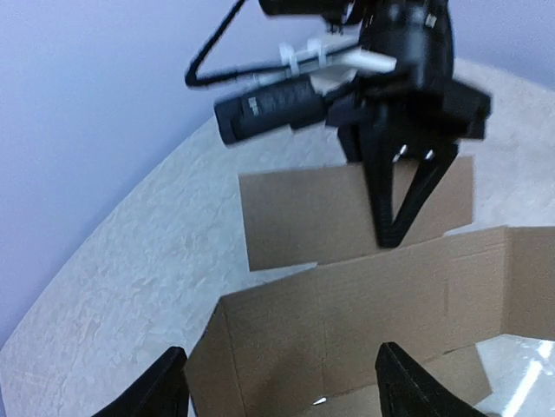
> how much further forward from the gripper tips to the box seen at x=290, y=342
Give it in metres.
0.063 metres ahead.
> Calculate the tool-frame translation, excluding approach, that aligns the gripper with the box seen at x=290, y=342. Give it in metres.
Move the gripper 0.006 metres right and 0.068 metres down.
